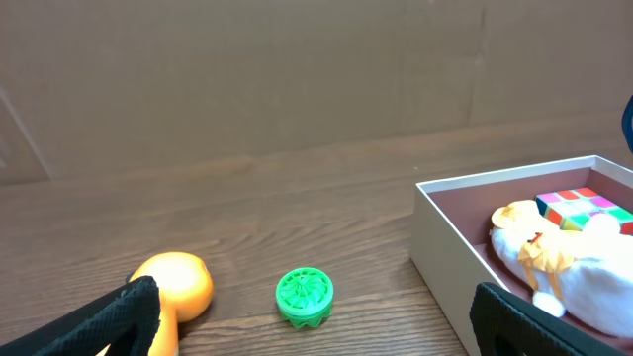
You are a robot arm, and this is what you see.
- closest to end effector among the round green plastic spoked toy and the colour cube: round green plastic spoked toy
